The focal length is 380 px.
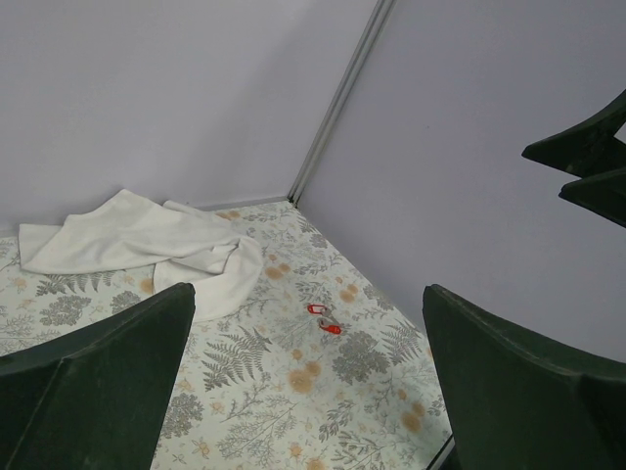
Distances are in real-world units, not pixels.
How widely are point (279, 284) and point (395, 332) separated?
0.290m

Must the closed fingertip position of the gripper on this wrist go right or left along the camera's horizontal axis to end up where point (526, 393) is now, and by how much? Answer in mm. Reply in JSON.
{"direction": "right", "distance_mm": 47}

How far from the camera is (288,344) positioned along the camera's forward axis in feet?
2.344

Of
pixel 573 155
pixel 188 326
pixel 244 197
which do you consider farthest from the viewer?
pixel 244 197

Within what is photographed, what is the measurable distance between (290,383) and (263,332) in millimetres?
109

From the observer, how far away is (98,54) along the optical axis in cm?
57.6

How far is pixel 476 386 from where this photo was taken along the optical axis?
0.101 metres

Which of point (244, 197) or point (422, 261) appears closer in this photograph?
point (422, 261)

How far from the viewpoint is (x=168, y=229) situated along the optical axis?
77.6 cm

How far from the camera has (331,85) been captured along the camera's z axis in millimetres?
979

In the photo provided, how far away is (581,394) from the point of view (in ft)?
0.203

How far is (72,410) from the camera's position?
7.5cm

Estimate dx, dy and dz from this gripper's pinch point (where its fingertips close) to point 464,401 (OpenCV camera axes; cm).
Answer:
(4.7, 2.9, -3.9)

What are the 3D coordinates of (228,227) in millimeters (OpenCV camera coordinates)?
(-202, -29, 886)

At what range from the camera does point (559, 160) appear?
40.9cm

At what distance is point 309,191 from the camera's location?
1.155 metres

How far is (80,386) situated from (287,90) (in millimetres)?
895

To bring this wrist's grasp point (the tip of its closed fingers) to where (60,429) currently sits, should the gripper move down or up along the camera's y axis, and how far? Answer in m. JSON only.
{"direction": "down", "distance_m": 0.017}

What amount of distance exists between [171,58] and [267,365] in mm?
558

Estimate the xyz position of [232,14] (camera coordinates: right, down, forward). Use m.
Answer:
(-0.149, -0.405, 0.677)

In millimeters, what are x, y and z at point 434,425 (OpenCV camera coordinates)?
(225, 348, 710)

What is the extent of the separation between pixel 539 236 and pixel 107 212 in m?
0.873

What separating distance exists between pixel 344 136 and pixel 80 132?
2.082 ft

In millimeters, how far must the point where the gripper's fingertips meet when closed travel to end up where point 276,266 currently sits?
731

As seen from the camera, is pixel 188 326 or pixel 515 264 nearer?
pixel 188 326

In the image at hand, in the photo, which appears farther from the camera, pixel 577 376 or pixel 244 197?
pixel 244 197

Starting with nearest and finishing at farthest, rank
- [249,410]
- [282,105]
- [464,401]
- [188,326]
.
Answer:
[464,401] → [188,326] → [249,410] → [282,105]
